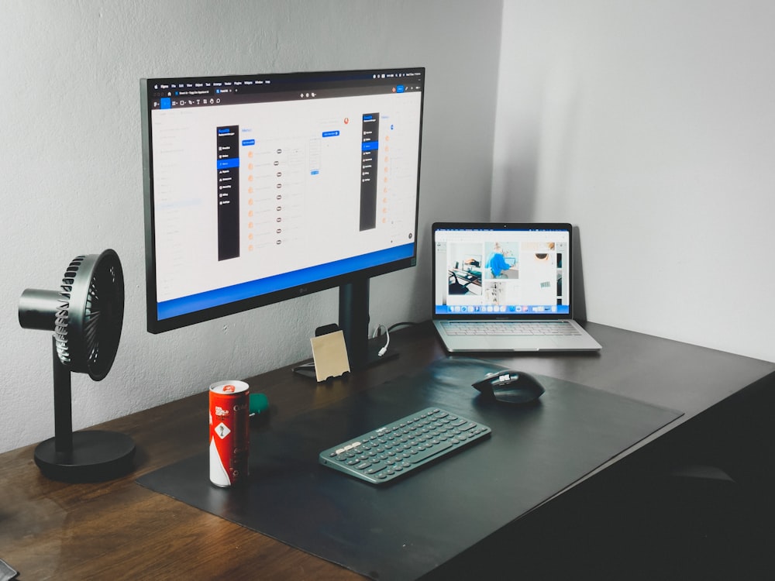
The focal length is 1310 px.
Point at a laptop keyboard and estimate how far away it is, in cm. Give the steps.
Position in the image: (510, 327)
Edges: (442, 324), (580, 333)
Apparent size = √((580 - 442)² + (333 - 324)²) = 138 px
Actual size ≈ 25.8 cm
Distance from the camera = focal length × actual size / apparent size = 1310 × 25.8 / 138 = 244.9 cm
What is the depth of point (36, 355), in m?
1.90
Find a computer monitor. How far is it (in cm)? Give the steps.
Position in the image: (277, 190)
Edges: (147, 239), (419, 139)
Apparent size = √((419 - 147)² + (239 - 139)²) = 290 px
Actual size ≈ 43.8 cm
Distance from the camera = focal length × actual size / apparent size = 1310 × 43.8 / 290 = 197.9 cm
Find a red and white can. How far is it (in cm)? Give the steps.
Position in the image: (229, 432)
Edges: (228, 486), (231, 381)
Apparent size = √((231 - 228)² + (486 - 381)²) = 105 px
Actual size ≈ 14.2 cm
Distance from the camera = focal length × actual size / apparent size = 1310 × 14.2 / 105 = 177.2 cm
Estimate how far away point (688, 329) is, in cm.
240.8
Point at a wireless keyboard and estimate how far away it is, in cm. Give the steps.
Position in the image: (404, 445)
Edges: (323, 465), (486, 426)
Apparent size = √((486 - 323)² + (465 - 426)²) = 168 px
Actual size ≈ 24.3 cm
Distance from the camera = focal length × actual size / apparent size = 1310 × 24.3 / 168 = 189.5 cm
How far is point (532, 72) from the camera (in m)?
2.56
